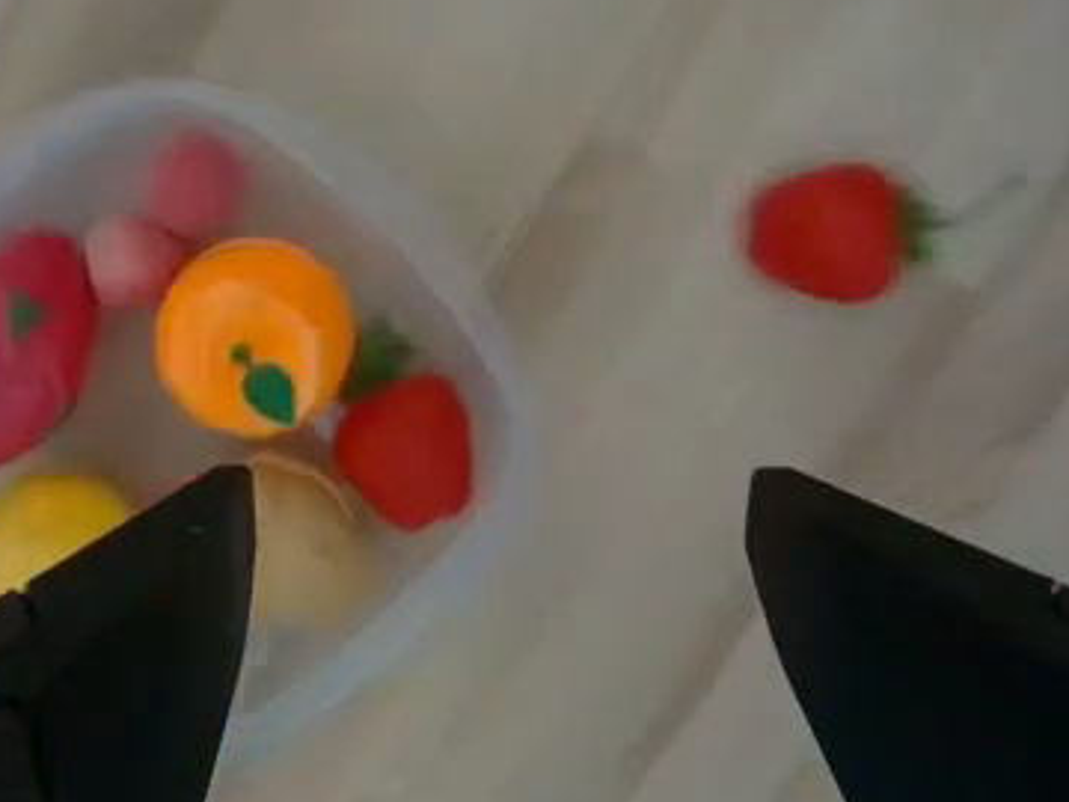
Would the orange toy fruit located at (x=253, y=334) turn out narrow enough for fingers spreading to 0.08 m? Yes
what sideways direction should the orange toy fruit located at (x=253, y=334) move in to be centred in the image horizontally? Right
